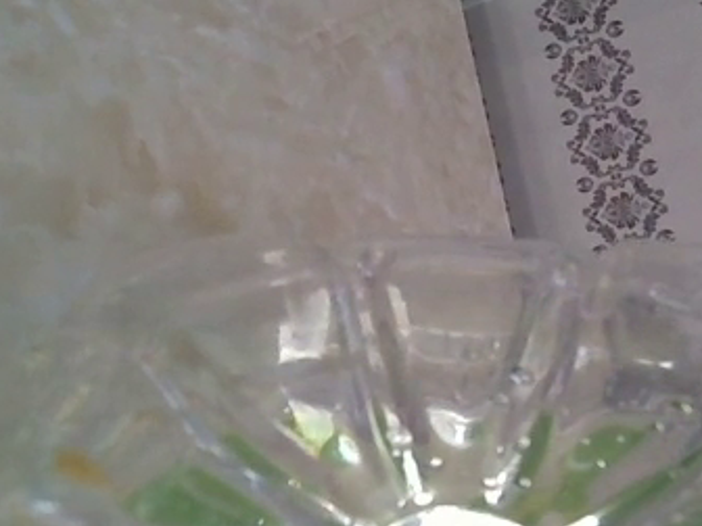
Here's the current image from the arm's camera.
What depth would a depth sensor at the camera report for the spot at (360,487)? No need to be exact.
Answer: about 16 cm
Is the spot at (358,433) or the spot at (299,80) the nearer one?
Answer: the spot at (358,433)
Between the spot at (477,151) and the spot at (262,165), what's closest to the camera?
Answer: the spot at (262,165)
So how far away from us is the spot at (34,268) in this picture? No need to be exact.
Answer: about 29 cm
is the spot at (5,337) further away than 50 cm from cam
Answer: no
